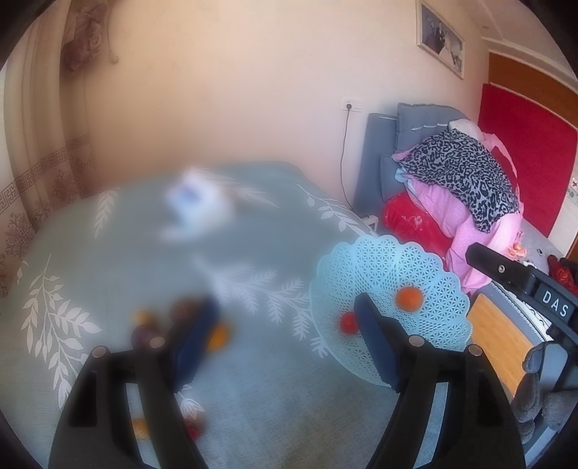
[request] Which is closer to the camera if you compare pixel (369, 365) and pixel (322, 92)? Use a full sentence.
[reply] Of pixel (322, 92) and pixel (369, 365), the one nearer the lens is pixel (369, 365).
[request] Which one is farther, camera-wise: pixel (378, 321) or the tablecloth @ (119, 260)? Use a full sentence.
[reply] As for pixel (378, 321) and the tablecloth @ (119, 260), the farther away is the tablecloth @ (119, 260).
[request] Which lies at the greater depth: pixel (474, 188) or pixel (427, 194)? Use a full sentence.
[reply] For pixel (474, 188) versus pixel (427, 194), the deeper object is pixel (427, 194).
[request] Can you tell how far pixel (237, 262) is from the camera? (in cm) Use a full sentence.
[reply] Pixel (237, 262) sits 33.1 cm from the camera.
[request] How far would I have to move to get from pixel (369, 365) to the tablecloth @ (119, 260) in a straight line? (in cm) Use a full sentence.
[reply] Measured in 3D, the distance from pixel (369, 365) to the tablecloth @ (119, 260) is 40.2 cm.
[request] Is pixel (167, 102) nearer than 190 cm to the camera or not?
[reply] Yep
